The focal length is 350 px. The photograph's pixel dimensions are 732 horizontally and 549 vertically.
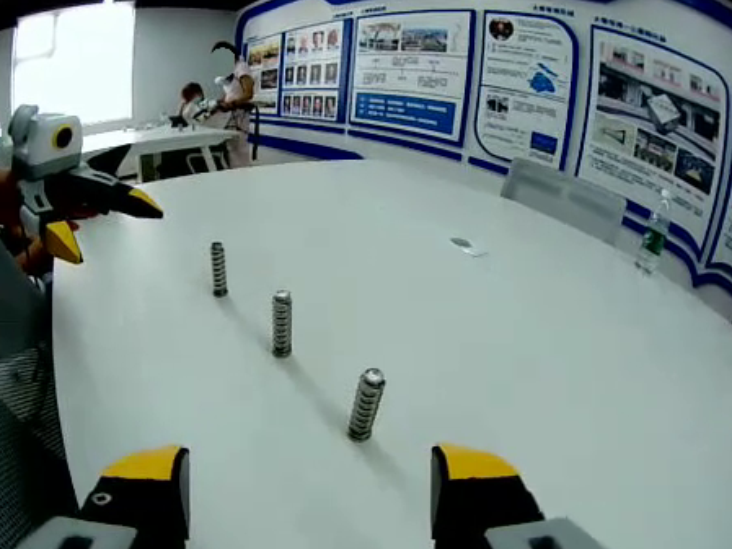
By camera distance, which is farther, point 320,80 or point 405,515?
point 320,80

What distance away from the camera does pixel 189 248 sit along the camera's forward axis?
1.403 ft

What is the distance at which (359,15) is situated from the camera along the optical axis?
245.6 centimetres

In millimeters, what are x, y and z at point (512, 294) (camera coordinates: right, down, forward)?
(203, 25, 443)

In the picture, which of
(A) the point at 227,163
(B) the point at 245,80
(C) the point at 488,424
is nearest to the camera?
(C) the point at 488,424

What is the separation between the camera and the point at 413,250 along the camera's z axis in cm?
52.5

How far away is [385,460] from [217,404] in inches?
4.84

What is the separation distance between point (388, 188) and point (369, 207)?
0.716 ft

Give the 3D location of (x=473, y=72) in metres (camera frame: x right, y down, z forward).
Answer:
(0.795, -1.386, 2.011)

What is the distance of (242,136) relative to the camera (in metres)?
2.532

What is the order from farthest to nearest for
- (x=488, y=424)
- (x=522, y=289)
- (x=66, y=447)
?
(x=522, y=289)
(x=488, y=424)
(x=66, y=447)

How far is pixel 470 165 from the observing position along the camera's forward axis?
7.581ft

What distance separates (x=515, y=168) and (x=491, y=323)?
2.862 ft

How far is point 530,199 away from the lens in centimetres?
102.8

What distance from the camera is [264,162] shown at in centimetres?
409.8

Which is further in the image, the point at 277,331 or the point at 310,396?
the point at 277,331

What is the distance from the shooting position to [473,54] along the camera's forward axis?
195.5 centimetres

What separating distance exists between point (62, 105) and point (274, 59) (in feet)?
8.841

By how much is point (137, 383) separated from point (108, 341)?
0.069 meters

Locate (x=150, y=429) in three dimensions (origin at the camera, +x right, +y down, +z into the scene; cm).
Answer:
(-14.1, 10.5, 18.1)

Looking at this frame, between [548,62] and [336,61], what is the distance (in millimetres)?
1970

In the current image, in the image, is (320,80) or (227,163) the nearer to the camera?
(227,163)

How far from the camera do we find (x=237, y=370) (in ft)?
0.817
